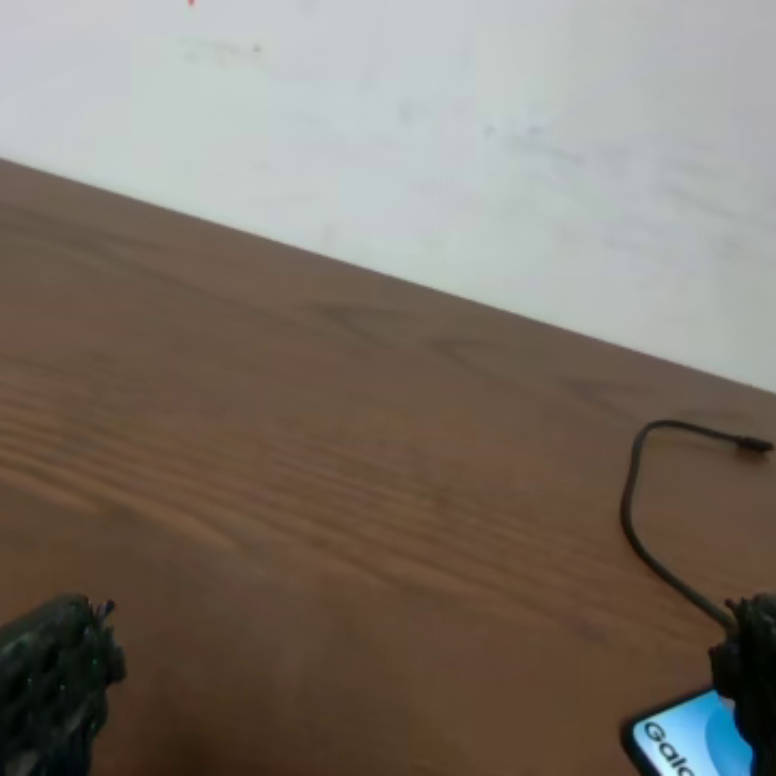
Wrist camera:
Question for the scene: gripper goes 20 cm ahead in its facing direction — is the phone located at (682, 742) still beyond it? no
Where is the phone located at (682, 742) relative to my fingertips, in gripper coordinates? 11.2 cm to the right, 18.6 cm down and 12.4 cm forward
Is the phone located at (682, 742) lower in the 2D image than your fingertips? yes
